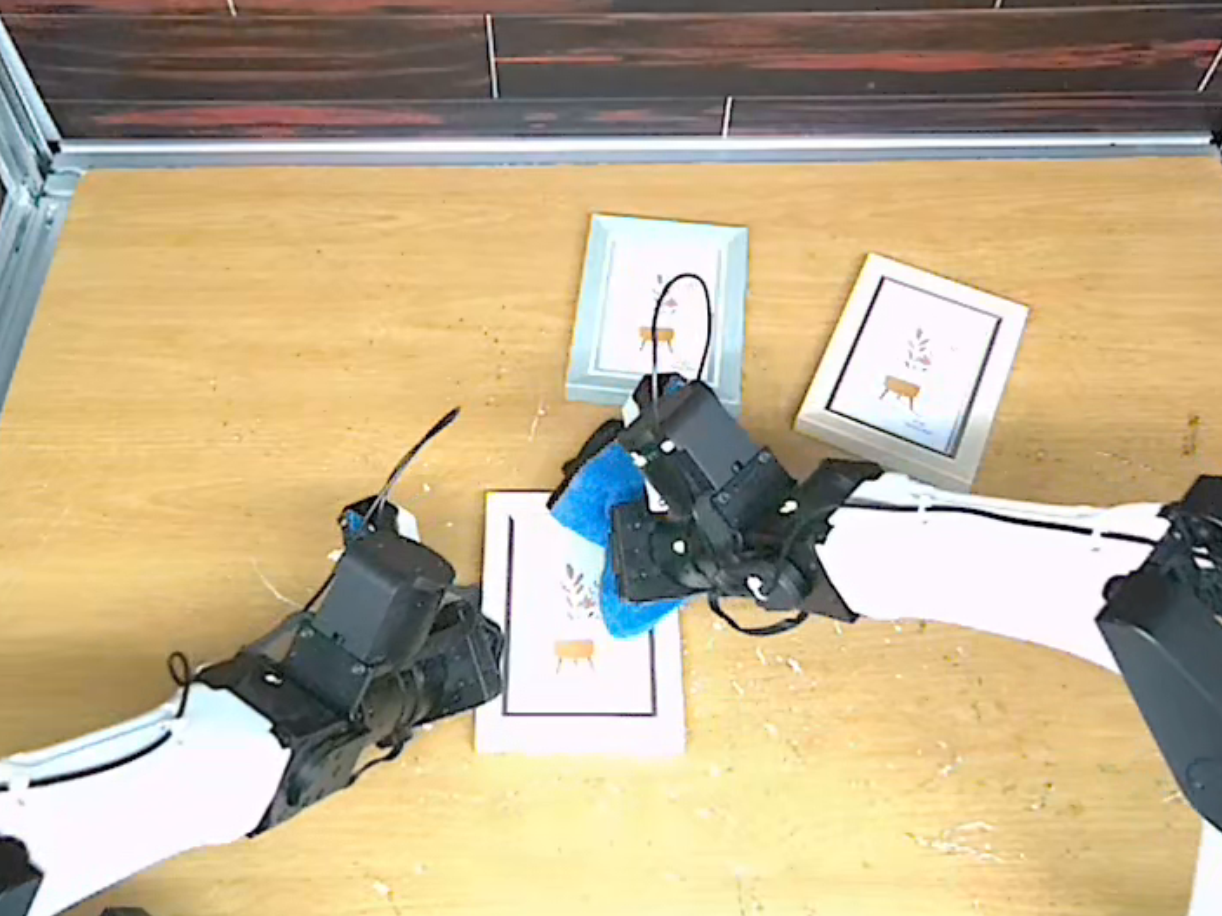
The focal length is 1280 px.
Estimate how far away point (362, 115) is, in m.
1.236
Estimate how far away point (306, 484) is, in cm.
100.6
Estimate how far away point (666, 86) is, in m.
1.215
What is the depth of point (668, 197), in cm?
120.2
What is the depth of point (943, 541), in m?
0.599
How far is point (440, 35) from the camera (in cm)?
114.9
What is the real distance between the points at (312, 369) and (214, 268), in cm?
15.5
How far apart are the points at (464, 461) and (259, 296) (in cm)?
26.0
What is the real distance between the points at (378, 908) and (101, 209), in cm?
70.3
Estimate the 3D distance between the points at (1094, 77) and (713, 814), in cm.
76.3
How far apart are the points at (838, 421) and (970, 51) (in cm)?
39.0
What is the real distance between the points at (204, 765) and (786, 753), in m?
0.418
